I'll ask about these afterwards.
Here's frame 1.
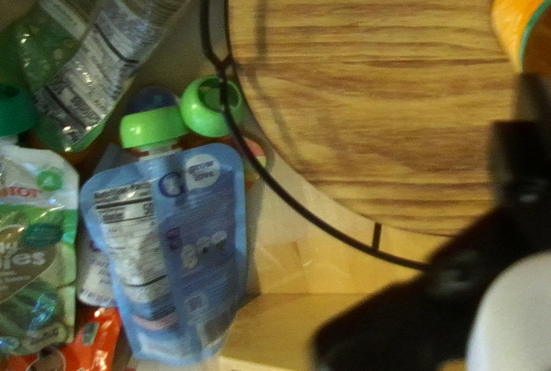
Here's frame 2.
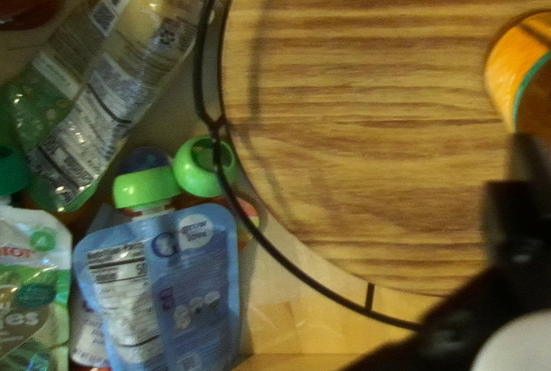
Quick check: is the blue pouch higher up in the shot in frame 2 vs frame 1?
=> No
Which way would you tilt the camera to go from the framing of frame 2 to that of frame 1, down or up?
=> Down
